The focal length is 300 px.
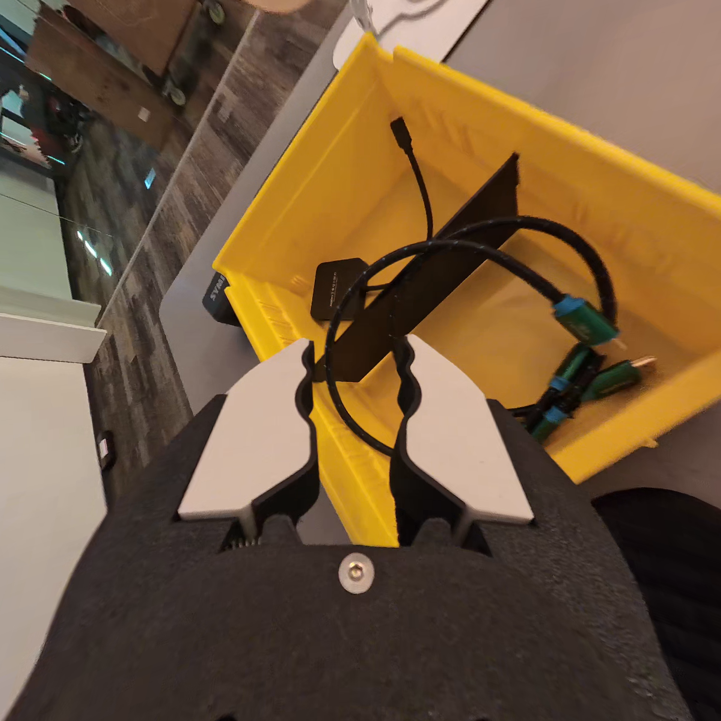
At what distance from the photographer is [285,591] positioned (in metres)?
0.047

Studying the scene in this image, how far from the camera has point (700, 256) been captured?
0.405ft

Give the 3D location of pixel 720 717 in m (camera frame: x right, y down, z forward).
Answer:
(0.173, 0.171, 0.145)

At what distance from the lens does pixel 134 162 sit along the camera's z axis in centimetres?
280.0

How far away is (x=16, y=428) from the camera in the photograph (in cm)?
209.9

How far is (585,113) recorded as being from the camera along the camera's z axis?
0.728 ft

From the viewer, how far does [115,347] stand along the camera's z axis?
2521mm

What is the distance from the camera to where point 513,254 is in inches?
9.27

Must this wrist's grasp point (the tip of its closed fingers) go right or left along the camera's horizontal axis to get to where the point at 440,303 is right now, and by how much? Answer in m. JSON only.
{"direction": "right", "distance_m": 0.068}

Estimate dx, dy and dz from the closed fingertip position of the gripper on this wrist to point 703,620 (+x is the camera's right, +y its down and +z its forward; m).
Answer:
(0.174, 0.139, 0.008)

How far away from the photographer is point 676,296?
5.89 inches

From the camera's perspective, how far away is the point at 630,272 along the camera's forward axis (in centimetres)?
16.5

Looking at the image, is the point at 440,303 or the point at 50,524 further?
the point at 50,524

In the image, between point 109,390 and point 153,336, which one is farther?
point 109,390

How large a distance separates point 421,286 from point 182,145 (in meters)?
2.928

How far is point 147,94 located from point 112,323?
1.779 m

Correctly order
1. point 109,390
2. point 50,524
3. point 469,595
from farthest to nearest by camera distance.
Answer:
1. point 109,390
2. point 50,524
3. point 469,595

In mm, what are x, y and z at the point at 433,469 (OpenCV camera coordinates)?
(17, 26, 71)

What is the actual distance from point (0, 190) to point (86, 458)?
3683mm

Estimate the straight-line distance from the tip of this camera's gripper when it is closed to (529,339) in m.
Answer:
0.146

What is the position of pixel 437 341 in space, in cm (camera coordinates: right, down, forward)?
(6.6, -1.6, 25.7)

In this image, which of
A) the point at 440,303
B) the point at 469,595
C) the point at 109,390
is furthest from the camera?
the point at 109,390

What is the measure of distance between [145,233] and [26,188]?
3.049 meters

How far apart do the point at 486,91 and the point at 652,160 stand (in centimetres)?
13.2

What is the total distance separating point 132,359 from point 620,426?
283.8 cm

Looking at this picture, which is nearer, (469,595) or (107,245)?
(469,595)

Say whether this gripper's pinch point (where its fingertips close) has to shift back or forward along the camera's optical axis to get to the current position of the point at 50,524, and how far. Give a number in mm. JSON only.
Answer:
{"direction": "forward", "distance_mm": 1732}
